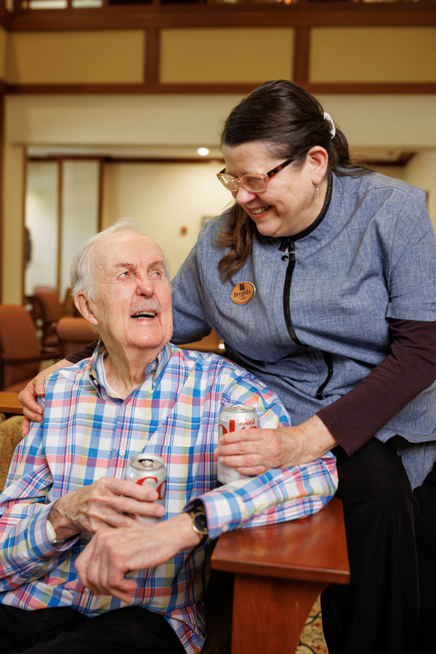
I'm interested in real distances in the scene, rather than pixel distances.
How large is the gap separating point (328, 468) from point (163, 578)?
1.50ft

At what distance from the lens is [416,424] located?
1.51m

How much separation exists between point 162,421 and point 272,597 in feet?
1.72

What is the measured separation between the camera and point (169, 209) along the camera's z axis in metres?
10.3

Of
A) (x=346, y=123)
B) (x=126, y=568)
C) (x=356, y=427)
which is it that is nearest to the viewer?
(x=126, y=568)

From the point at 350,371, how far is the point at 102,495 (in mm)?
727

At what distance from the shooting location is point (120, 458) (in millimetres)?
1405

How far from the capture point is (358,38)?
5.95 meters

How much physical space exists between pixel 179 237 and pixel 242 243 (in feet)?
29.1

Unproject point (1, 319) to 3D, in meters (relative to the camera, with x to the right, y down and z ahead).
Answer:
(-1.50, -0.05, 3.91)

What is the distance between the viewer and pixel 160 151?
9609 millimetres

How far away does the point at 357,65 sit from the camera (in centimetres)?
594

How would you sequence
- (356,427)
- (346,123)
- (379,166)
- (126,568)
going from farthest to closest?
(379,166), (346,123), (356,427), (126,568)

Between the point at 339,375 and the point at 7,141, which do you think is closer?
the point at 339,375

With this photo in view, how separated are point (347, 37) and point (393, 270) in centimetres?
551

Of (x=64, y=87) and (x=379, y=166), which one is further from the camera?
(x=379, y=166)

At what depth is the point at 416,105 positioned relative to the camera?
233 inches

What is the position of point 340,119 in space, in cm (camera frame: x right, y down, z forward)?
(131, -221, 600)

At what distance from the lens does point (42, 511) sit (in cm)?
130

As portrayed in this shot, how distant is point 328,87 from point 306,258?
5.12 metres

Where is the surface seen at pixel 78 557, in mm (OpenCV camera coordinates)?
(-261, 433, 1056)

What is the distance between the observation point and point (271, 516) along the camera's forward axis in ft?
3.81
